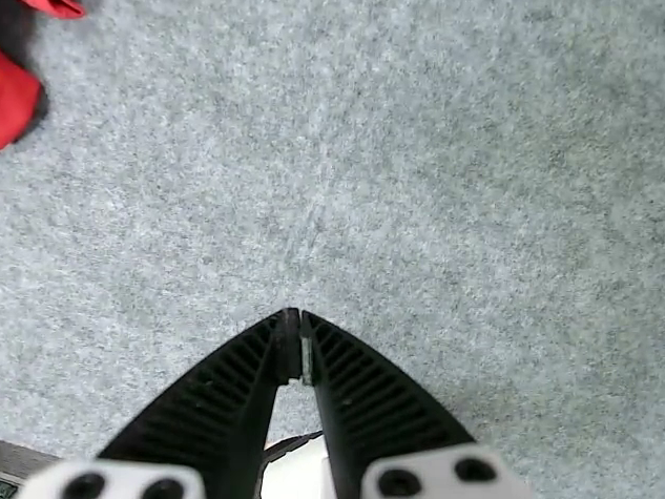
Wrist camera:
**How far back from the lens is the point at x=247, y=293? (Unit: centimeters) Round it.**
Somewhere near 23 cm.

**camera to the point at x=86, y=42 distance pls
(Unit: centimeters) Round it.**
It's 19 cm away.

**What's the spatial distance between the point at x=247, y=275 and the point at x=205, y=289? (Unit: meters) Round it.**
Around 0.02 m, point to point.

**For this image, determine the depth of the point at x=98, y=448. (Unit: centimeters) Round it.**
I'd say 27 cm.

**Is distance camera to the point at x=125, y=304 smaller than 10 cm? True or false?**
False

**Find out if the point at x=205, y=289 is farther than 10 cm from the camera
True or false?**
True

